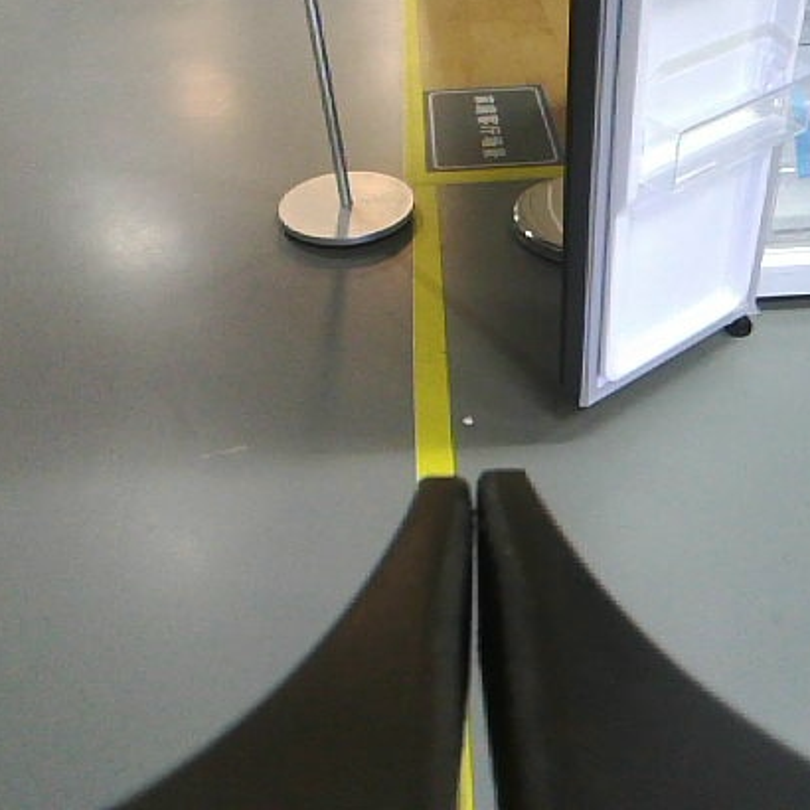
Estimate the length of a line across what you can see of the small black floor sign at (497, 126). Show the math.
Actual size ≈ 28.3 cm
Opposite edges: (429, 130), (550, 124)
Apparent size = √((550 − 429)² + (130 − 124)²) = 121 px
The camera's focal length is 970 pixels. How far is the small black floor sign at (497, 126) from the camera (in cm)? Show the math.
Depth = focal length × actual size ÷ apparent size = 970 × 28.3 ÷ 121 = 226.9 cm
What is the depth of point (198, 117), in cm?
240.6
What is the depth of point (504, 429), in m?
1.429
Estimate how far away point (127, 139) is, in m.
2.324
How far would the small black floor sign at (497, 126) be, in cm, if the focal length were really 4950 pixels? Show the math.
Depth = focal length × actual size ÷ apparent size = 4950 × 28.3 ÷ 121 = 1157.7 cm
